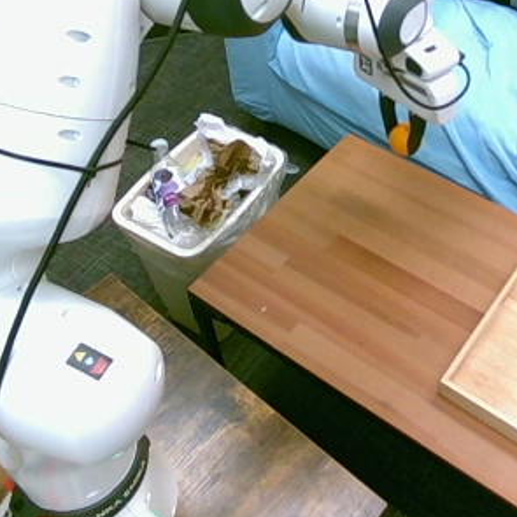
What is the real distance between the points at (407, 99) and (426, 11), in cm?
16.7
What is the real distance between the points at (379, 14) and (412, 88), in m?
0.189
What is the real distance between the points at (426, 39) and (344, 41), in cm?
14.8
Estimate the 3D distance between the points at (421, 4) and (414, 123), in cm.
23.7
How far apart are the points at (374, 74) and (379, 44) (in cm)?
22.1
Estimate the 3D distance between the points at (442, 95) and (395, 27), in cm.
16.0
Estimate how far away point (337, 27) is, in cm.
89.0
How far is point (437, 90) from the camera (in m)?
0.981
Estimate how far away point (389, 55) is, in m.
0.890
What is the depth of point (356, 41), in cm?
88.9
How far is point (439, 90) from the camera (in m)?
0.983
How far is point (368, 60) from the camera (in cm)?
109.1
